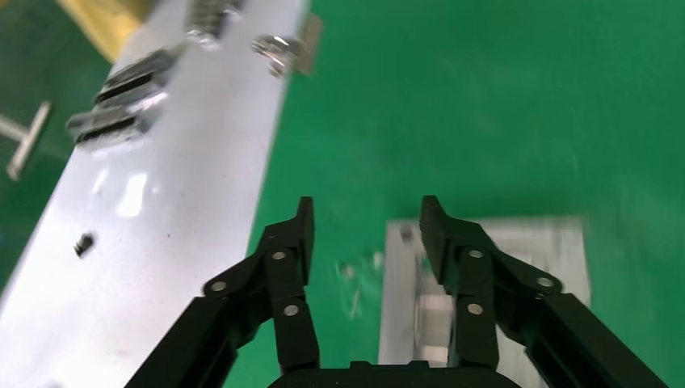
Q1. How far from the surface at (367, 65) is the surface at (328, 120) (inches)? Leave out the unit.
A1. 2.4

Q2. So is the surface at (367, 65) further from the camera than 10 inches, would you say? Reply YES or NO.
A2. YES

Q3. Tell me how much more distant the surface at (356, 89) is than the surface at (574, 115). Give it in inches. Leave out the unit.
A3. 2.8

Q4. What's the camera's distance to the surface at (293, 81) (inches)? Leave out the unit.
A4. 12.7

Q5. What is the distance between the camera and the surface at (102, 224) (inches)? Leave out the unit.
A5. 19.4

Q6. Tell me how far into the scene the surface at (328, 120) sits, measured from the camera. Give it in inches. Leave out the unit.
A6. 11.4

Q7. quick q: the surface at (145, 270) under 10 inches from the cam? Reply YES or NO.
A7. NO

